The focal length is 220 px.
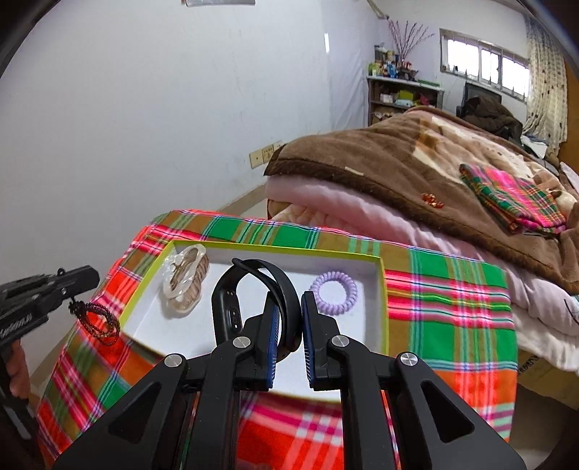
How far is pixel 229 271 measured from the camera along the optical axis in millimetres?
132

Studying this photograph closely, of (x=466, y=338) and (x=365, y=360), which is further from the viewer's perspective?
(x=466, y=338)

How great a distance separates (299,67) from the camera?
3.475ft

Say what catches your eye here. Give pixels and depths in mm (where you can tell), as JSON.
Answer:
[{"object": "hair tie", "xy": [335, 293]}, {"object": "bracelet", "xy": [98, 322]}, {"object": "brown blanket", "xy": [416, 170], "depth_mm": 456}, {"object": "black wristband", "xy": [232, 304], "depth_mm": 132}, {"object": "tray", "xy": [380, 290], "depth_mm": 207}]

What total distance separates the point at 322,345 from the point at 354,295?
0.521ft

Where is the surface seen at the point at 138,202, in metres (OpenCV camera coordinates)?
(-0.631, -0.171, 0.780)

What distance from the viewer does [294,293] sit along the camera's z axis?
11.6cm

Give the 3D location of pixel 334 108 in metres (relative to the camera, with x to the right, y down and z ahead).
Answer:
(0.361, -1.039, 1.470)

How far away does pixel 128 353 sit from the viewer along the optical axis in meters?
0.196

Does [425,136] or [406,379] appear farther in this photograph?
[425,136]

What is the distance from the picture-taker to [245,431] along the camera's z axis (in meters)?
0.141

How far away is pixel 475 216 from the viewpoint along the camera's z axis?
0.351m

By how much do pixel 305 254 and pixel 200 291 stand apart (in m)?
0.134

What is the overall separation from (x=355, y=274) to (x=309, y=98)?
141.3 centimetres

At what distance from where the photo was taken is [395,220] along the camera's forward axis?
0.371 metres

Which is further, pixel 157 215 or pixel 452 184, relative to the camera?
pixel 157 215

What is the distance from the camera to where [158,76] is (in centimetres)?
58.4

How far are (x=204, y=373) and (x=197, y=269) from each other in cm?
20.2
